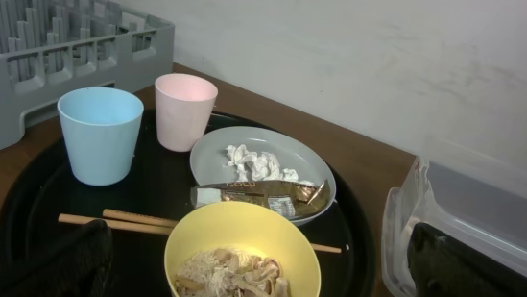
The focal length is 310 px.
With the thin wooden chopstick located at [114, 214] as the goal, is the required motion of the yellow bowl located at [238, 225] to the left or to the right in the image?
Left.
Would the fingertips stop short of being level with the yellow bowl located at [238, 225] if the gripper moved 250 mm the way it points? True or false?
False.
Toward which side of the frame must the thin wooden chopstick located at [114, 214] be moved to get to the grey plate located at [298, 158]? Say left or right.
Right.
